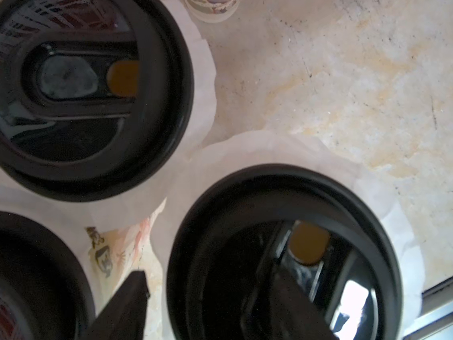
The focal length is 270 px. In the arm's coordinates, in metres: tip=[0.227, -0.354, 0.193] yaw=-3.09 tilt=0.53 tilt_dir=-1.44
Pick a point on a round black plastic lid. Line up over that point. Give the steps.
Round black plastic lid: at (243, 220)
Going straight down, the gripper lands at: (206, 284)
Offset right in the image ≈ 0.012 m
Offset up in the image ≈ 0.022 m
Image right, in the arm's axes = (cos(yaw), sin(yaw)) = (cos(-3.09), sin(-3.09)) = (-0.999, -0.052)
Image up, in the arm's axes = (-sin(yaw), cos(yaw)) = (0.052, -0.999)
Move = offset right × image right + offset up × image up = 0.012 × (-0.999, -0.052) + 0.022 × (0.052, -0.999) = (-0.011, -0.023) m
Goal = tip + move = (0.227, -0.354) + (-0.011, -0.023) = (0.216, -0.377) m
Distance to move = √((-0.011)² + (-0.023)²) = 0.025 m
Already lined up (within 0.02 m)? 0.025 ≥ 0.02, so no
